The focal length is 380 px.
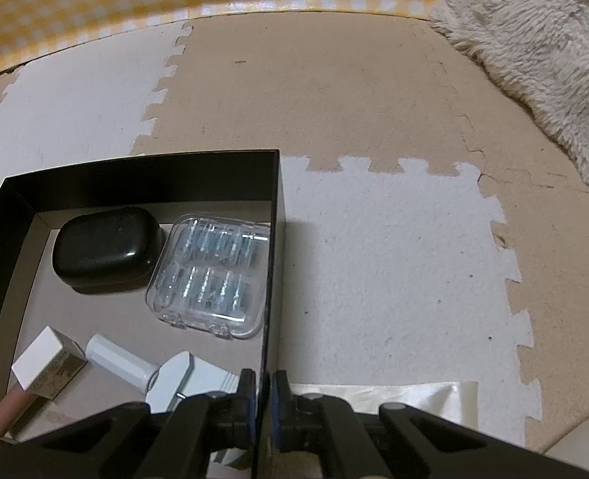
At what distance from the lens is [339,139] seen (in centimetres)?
29.8

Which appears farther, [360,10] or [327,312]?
[360,10]

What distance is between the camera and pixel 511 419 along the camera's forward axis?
0.18 metres

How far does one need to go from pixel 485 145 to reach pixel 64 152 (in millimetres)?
388

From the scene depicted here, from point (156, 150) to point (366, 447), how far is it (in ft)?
0.96

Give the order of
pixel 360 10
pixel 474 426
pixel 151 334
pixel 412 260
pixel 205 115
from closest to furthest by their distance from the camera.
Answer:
1. pixel 474 426
2. pixel 151 334
3. pixel 412 260
4. pixel 205 115
5. pixel 360 10

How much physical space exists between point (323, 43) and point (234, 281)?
302 mm

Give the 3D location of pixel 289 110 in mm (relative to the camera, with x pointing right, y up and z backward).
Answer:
(-3, 113, -318)

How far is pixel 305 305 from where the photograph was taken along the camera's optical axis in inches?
8.86

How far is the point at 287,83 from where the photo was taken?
0.34m

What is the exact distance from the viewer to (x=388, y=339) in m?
0.21

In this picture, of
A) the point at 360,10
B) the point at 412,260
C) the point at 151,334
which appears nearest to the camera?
the point at 151,334

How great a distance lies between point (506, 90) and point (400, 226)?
233 millimetres

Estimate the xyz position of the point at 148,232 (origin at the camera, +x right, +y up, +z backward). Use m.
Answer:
(-0.089, 0.006, -0.220)

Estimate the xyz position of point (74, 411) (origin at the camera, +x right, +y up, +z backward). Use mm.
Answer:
(-136, -104, -188)

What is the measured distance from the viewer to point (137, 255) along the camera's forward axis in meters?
0.21

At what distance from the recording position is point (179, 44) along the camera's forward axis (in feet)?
1.31

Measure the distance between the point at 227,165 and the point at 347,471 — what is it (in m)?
0.18

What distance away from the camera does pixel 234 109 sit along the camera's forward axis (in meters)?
0.32

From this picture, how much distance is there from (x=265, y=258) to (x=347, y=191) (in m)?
0.09

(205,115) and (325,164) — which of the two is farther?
(205,115)

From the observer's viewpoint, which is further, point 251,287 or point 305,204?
point 305,204

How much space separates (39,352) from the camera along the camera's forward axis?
177 mm
